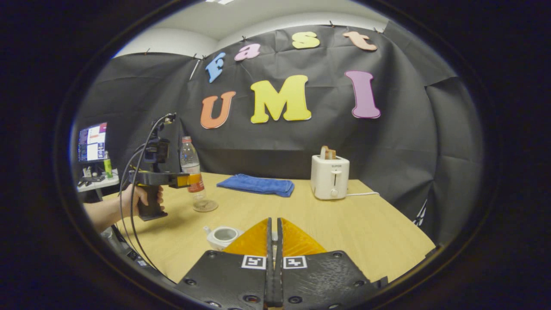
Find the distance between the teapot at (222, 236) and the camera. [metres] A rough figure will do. About 0.20 m
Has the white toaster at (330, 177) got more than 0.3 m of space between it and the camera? Yes
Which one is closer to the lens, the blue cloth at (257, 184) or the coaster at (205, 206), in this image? The coaster
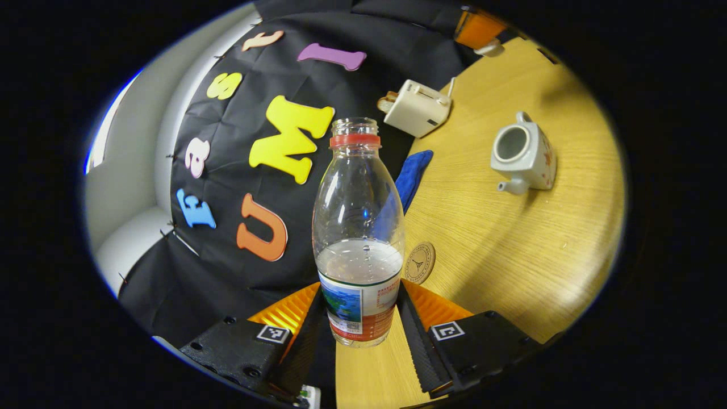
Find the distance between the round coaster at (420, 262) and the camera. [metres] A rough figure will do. About 0.30 m
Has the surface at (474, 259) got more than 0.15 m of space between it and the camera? Yes
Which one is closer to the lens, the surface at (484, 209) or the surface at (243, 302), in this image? The surface at (484, 209)
